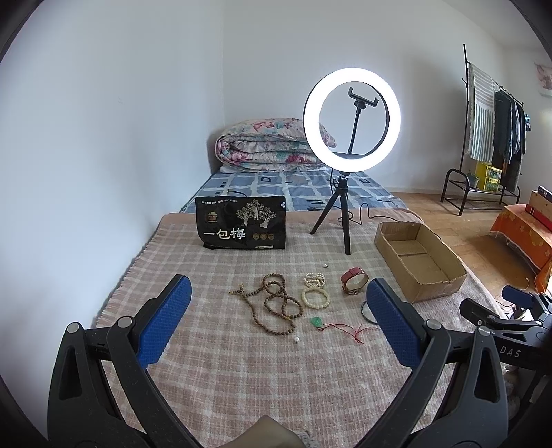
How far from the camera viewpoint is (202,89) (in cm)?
100.3

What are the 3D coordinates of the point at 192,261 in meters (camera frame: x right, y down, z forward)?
(-0.217, 0.115, 0.511)

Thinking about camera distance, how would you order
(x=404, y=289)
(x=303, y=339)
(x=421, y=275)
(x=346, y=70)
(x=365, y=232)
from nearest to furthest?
(x=303, y=339) < (x=346, y=70) < (x=404, y=289) < (x=421, y=275) < (x=365, y=232)

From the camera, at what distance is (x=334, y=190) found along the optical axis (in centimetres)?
102.6

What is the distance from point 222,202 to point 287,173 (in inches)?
31.81

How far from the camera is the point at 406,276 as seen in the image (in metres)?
0.38

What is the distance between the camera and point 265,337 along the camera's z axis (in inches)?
12.86

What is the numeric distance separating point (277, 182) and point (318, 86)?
2.404 ft

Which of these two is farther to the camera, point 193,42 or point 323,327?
point 193,42

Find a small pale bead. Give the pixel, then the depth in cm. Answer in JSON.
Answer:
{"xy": [296, 340], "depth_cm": 31.7}

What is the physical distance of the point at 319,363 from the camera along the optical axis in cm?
27.7

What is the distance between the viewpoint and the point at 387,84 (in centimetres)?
37.5

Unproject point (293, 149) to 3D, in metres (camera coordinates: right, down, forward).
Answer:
(0.105, -0.413, 1.263)

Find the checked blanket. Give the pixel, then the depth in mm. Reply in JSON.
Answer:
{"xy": [221, 372], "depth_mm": 261}

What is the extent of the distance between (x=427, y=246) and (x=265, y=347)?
20.51 inches

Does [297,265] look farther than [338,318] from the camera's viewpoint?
Yes

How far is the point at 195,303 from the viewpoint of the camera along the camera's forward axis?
1.272ft

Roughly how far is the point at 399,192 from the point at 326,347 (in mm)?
2009

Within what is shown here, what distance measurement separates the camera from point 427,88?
1.39 meters
